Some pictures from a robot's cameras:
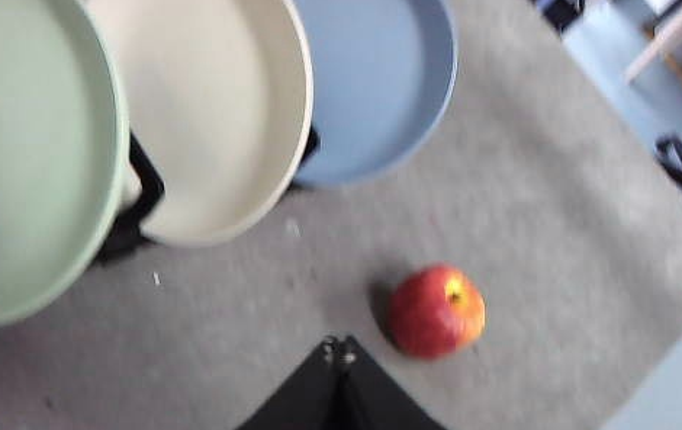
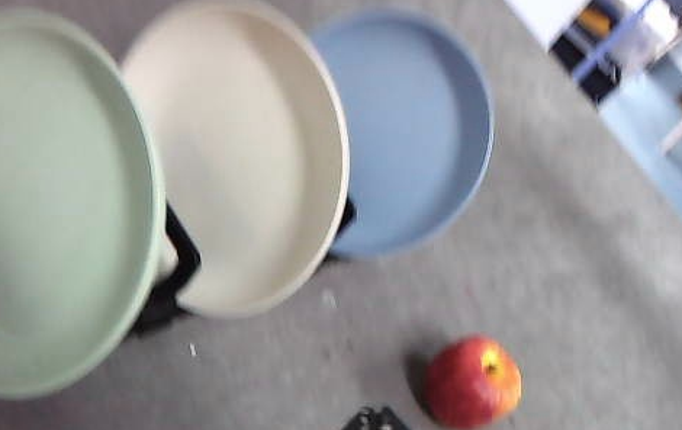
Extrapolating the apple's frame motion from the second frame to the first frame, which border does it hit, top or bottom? Top
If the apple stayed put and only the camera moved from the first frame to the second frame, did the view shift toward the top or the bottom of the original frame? The top
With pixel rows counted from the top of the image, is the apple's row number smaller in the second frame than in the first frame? No
